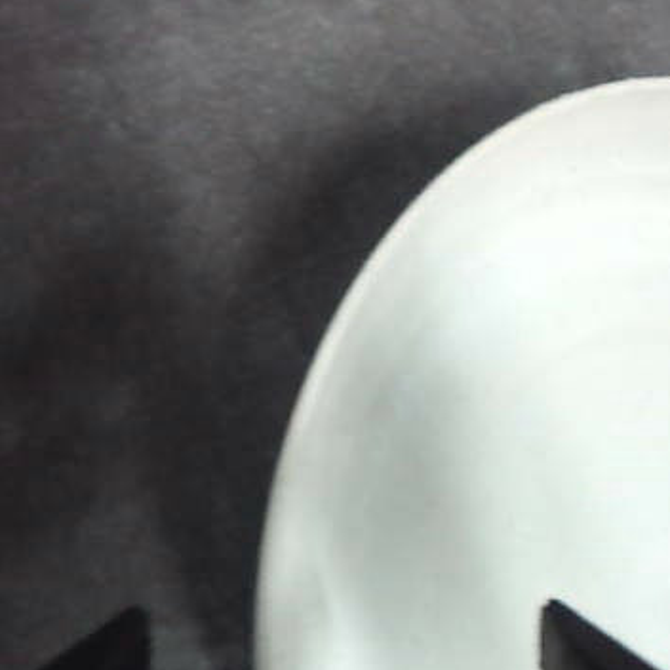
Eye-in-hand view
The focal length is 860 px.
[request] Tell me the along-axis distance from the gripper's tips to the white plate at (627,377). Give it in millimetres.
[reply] That'd be 83 mm.
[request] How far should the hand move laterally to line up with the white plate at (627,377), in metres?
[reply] Approximately 0.062 m to the right.
